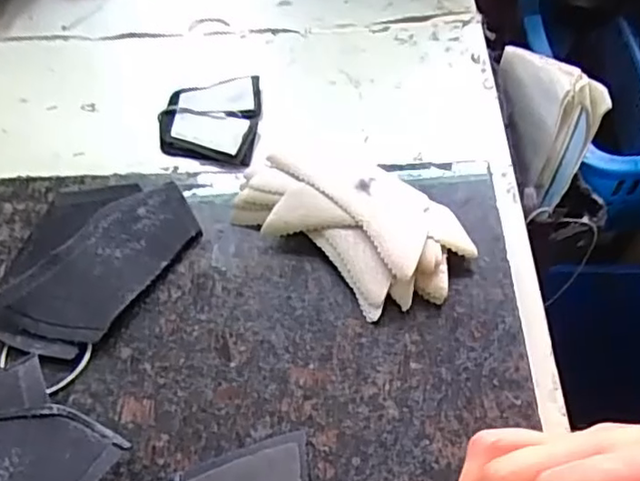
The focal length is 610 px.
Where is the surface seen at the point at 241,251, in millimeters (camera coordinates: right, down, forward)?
(-49, 8, 398)

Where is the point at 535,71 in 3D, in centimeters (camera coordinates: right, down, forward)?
(18.1, -14.0, 51.4)

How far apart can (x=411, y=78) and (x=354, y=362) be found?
28.3 centimetres

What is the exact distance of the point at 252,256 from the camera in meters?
0.394

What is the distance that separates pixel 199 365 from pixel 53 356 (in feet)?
0.273

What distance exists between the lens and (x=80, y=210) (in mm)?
422

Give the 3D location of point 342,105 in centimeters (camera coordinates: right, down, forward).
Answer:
(2.1, -11.2, 52.8)

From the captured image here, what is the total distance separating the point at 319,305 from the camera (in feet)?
1.204

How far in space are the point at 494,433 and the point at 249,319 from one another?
17.5cm

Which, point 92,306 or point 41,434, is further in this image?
point 92,306

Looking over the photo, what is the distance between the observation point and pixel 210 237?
0.406 meters

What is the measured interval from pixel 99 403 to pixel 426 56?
0.383m

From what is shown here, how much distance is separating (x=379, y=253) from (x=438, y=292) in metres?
0.043

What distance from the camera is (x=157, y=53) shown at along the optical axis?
1.903 feet

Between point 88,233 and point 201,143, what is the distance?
0.402ft

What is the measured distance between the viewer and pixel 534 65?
518 mm

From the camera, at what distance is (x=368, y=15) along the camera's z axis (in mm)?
624

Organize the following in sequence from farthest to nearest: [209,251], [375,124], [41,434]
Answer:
[375,124] → [209,251] → [41,434]

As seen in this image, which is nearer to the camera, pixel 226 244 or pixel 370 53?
pixel 226 244

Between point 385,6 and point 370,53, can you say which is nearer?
point 370,53

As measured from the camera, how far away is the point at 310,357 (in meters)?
0.344

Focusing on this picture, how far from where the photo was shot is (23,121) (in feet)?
1.780

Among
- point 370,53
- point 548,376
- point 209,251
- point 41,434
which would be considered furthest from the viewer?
point 370,53
